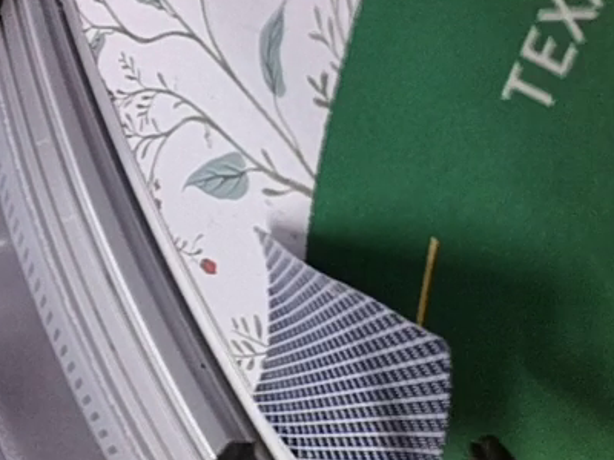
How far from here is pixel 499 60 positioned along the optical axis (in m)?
0.099

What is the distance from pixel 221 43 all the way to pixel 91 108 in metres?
0.106

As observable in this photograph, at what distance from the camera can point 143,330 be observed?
0.219m

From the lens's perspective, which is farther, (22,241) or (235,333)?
(22,241)

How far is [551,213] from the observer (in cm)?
9.8

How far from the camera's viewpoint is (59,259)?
26.9 centimetres

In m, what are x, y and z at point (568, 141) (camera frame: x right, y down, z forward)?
(0.051, -0.017, 0.093)

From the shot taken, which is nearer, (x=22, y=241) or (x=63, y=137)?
(x=63, y=137)

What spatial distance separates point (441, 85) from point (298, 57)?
4.4 cm

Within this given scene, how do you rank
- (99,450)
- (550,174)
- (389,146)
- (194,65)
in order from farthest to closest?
(99,450), (194,65), (389,146), (550,174)

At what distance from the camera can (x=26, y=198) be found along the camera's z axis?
0.938 feet

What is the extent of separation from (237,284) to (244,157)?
4.2 cm

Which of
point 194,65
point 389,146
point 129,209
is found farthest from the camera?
point 129,209

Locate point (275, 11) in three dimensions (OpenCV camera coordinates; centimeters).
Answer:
(-1.0, -6.1, 13.8)

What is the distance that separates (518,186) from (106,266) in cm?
18.7

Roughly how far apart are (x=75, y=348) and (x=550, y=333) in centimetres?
25.8

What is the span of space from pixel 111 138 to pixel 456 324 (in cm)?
15.9

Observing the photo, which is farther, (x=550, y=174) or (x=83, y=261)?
(x=83, y=261)

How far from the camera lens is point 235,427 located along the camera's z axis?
211mm

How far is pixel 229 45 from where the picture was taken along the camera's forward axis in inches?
5.98

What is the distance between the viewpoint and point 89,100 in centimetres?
22.6

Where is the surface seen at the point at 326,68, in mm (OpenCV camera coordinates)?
(5, -42, 130)

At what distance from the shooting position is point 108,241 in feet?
0.746
